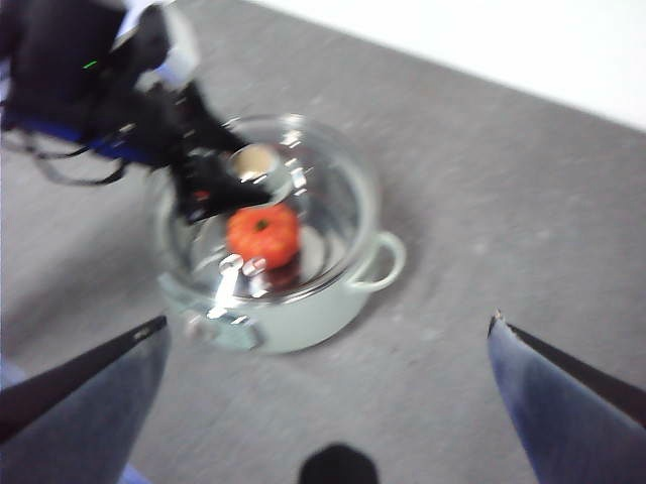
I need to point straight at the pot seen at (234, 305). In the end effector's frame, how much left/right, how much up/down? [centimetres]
left: 8.6 centimetres, down: 13.0 centimetres
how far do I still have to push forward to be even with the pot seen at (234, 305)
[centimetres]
approximately 24.7 centimetres
